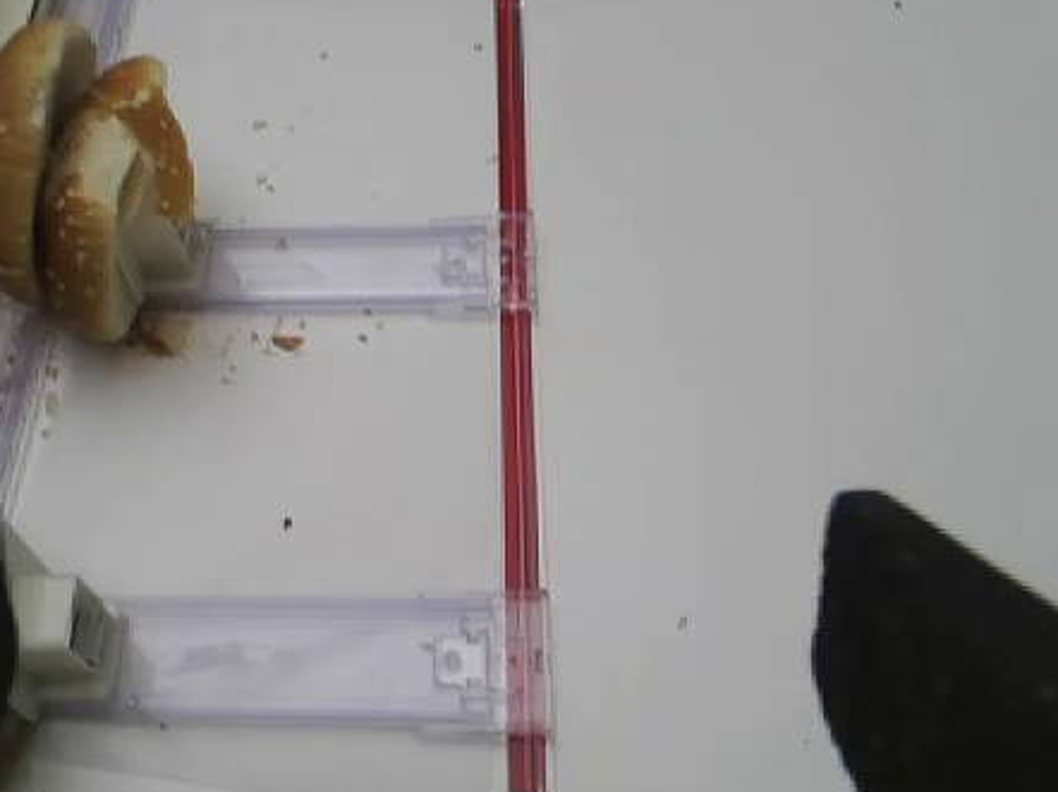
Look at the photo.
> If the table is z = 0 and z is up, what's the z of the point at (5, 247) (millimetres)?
It's 61 mm up.
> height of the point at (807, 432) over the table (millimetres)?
It's 0 mm up.
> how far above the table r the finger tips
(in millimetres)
The drop is 219 mm.
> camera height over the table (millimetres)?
The camera is at 335 mm.
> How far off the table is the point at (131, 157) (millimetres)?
It's 79 mm up.
